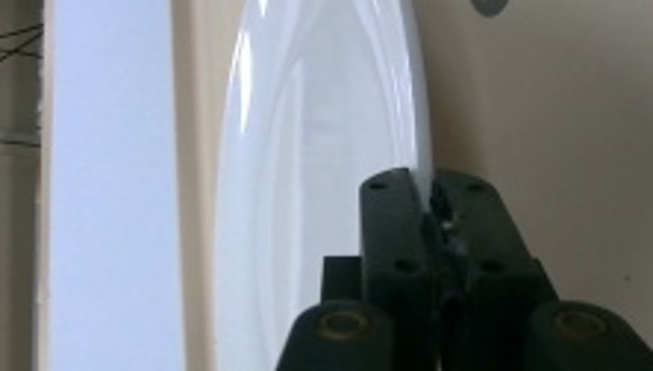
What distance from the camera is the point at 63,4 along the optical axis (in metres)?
0.522

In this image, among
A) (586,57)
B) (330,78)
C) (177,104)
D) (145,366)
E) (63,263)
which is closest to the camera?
(586,57)

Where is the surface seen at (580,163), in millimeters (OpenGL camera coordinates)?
(67, 6, -163)

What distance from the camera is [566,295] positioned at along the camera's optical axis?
163mm

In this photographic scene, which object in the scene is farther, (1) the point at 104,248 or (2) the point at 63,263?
(2) the point at 63,263

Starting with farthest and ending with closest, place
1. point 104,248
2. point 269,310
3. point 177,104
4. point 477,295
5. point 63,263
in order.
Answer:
point 63,263 > point 104,248 > point 177,104 > point 269,310 > point 477,295

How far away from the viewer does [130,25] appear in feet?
1.342

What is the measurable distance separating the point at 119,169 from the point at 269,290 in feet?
0.639

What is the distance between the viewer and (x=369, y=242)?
3.54 inches

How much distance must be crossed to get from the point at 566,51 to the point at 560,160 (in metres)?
0.030

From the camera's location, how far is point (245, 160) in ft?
0.837

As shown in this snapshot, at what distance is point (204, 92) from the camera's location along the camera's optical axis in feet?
1.049

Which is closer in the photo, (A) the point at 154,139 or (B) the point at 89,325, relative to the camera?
(A) the point at 154,139

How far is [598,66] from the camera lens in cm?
16.1

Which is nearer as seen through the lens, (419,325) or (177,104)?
(419,325)

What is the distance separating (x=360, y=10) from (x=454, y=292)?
12.2 centimetres

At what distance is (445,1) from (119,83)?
270 mm

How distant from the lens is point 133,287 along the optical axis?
0.372 meters

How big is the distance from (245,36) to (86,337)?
25.7 cm

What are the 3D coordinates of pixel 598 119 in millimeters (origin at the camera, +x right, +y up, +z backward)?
(70, 17, -160)

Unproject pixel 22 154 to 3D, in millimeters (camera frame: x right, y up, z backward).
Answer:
(-751, 77, -1633)

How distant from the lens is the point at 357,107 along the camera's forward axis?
0.649ft

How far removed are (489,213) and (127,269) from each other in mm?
318
